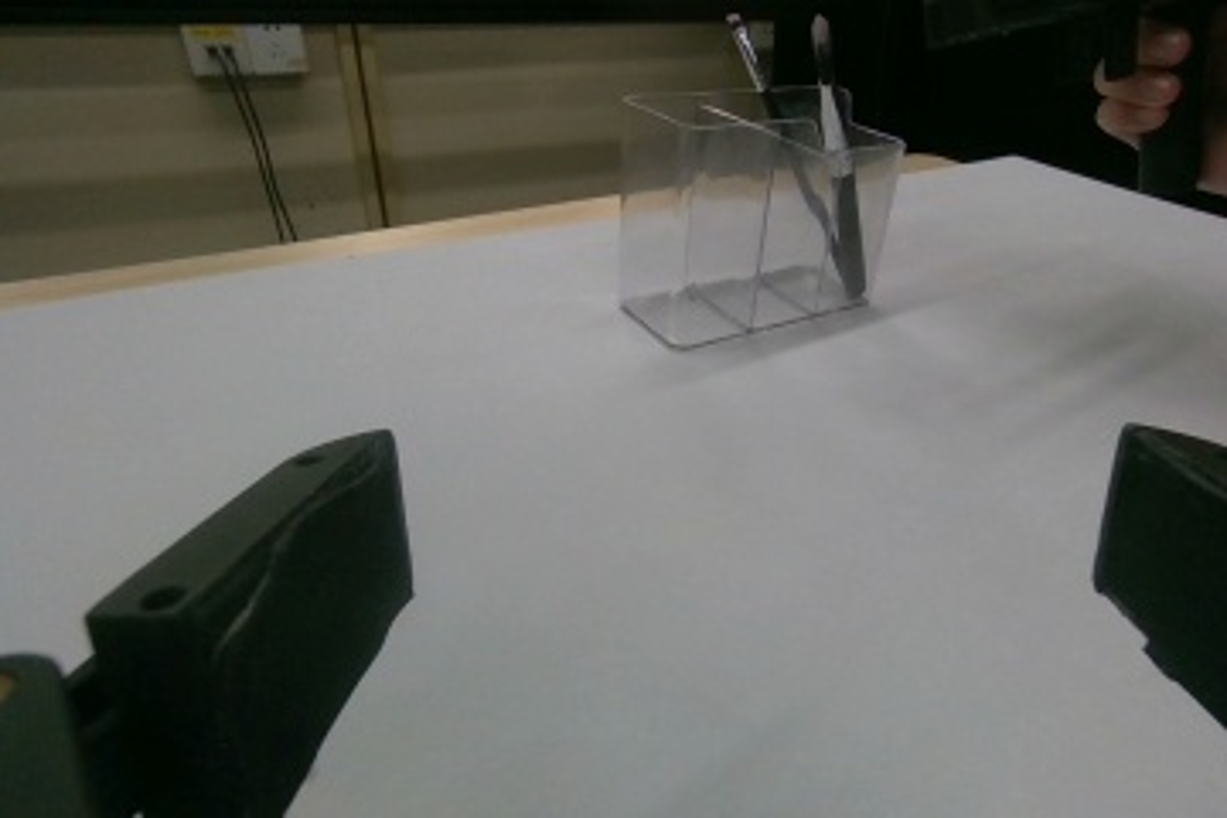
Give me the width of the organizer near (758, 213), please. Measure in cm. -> ~13.2 centimetres
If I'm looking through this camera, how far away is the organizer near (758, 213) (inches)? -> ~12.7 inches
